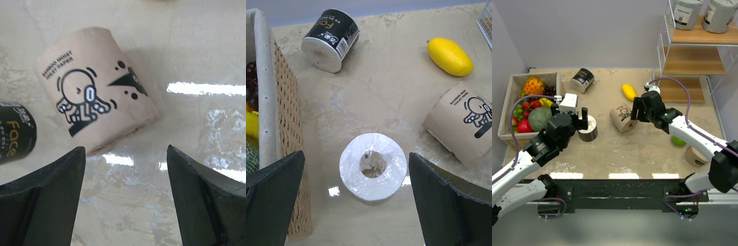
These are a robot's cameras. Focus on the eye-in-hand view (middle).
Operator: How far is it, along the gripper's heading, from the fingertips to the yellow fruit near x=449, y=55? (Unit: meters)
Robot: It's 0.329 meters.
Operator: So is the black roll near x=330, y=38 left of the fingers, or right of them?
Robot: From what I can see, left.
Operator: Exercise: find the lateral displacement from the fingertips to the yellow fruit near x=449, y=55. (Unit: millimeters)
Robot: Estimate: 196 millimeters to the right.
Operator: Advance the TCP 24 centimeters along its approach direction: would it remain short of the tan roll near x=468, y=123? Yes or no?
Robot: no
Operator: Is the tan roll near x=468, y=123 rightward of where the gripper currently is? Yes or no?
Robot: yes
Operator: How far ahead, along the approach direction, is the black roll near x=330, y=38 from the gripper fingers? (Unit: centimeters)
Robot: 33.0 centimeters from the fingertips.
